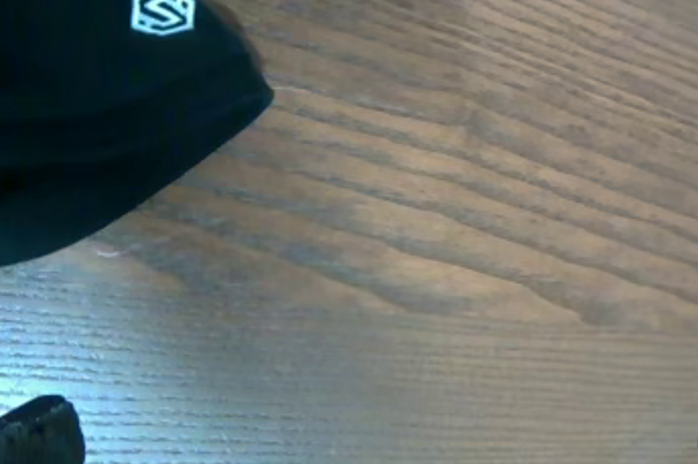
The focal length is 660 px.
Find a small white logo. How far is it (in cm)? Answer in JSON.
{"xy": [161, 3], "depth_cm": 19.0}
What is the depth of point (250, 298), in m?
0.22
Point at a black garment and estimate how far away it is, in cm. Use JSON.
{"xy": [31, 112], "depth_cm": 17.4}
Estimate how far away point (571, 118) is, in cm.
26.8
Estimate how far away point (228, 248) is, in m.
0.21
